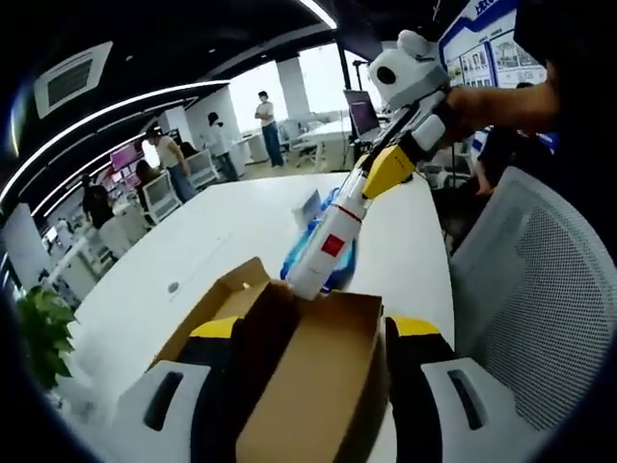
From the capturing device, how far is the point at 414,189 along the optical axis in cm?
59.9

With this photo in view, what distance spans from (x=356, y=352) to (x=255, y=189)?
2.585 ft

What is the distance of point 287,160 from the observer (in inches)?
164.07

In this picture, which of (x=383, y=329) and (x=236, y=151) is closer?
(x=383, y=329)

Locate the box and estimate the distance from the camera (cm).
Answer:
[309, 377], 22.0 cm

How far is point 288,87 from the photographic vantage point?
4.110 meters

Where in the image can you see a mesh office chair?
(540, 288)

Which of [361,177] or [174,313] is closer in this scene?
[361,177]

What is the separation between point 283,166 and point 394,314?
13.116 ft

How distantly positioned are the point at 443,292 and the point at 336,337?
19.4 cm

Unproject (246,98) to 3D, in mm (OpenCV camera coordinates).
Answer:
(-1877, -3536, 4472)

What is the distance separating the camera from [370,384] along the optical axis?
0.651ft

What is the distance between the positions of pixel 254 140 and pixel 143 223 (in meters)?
3.155

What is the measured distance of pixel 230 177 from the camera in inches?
137.07

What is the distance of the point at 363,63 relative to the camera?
57.55 inches

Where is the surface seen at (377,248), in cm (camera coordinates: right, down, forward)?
(12.9, 3.9, 41.3)

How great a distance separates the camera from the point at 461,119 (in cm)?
16.1

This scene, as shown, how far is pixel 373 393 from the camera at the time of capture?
18.7cm

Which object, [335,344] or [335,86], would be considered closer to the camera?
[335,344]
